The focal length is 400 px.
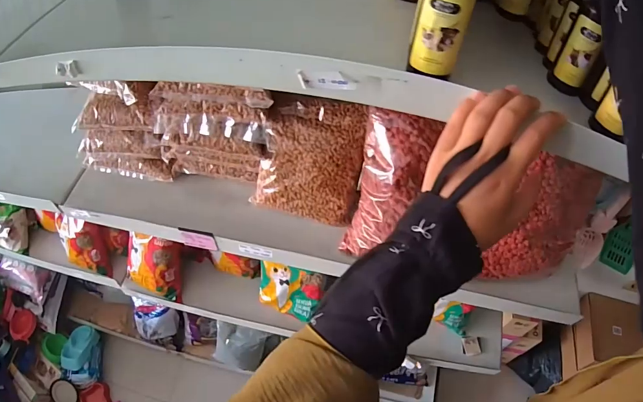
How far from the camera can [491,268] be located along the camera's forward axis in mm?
505

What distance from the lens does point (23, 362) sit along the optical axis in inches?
39.68

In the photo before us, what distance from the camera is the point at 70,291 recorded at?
1.280 meters

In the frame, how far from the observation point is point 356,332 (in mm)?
283

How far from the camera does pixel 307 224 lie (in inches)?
22.41

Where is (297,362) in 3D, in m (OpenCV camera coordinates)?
(-0.019, 0.119, 0.280)

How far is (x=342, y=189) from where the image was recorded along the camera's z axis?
1.829 ft

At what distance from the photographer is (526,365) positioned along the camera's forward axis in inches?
49.03

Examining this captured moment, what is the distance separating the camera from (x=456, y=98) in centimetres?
29.0

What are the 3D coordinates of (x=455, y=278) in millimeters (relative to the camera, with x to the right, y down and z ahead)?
(99, 56, 281)

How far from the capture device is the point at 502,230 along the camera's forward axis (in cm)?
29.1

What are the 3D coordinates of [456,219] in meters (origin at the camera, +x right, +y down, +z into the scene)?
(0.098, 0.012, 0.281)

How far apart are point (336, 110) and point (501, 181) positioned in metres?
0.290
